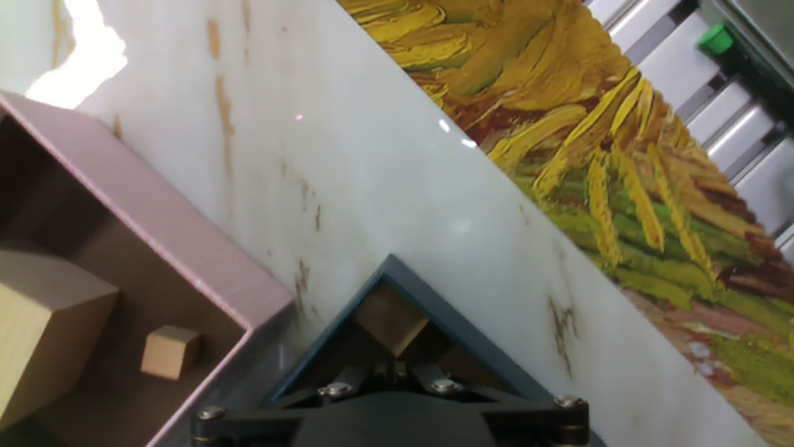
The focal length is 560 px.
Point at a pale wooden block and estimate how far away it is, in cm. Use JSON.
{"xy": [56, 298], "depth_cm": 25.1}
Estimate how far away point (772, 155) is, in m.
0.287
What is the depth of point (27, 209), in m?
0.296
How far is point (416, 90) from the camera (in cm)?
28.9
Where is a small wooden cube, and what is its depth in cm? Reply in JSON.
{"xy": [171, 342], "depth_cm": 27.6}
